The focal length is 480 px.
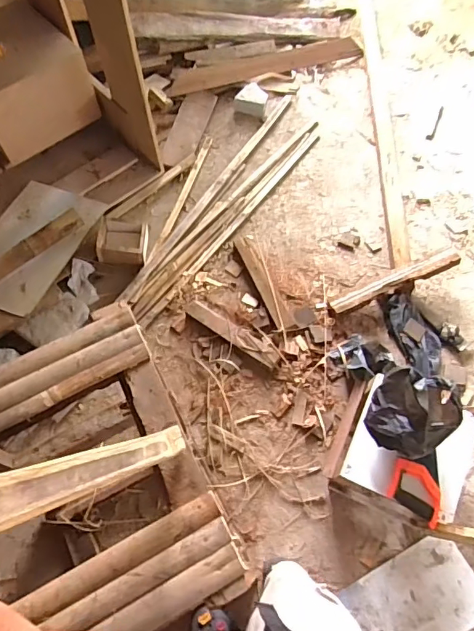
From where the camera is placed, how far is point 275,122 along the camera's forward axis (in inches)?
77.13

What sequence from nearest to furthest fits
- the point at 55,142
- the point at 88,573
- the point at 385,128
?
the point at 88,573 < the point at 55,142 < the point at 385,128

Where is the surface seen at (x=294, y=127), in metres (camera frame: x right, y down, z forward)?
(0.232, -0.758, 1.944)

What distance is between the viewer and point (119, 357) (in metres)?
0.722

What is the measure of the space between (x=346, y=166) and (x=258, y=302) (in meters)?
0.707

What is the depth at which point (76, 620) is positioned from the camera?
1.877ft

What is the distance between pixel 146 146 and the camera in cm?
174.5

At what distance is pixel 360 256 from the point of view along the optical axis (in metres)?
1.691

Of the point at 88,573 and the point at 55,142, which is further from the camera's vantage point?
the point at 55,142

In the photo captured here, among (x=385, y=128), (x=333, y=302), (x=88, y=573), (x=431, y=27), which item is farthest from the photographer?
(x=431, y=27)

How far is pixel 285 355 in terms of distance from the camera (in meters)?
1.513

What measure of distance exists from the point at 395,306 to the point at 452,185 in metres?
0.654

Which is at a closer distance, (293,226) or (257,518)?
(257,518)

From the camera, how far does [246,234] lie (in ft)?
5.666

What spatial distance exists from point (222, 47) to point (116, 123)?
0.647 metres

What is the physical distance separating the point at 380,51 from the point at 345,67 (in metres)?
0.197

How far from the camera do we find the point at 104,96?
176.4 cm

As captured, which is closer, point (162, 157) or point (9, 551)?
point (9, 551)

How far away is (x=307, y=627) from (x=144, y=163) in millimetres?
1542

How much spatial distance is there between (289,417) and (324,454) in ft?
0.487

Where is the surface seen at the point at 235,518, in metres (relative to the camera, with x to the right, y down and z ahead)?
(-0.004, 0.560, 1.330)

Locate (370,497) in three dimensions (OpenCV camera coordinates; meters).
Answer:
(0.359, 0.492, 1.299)

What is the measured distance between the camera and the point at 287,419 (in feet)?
4.727
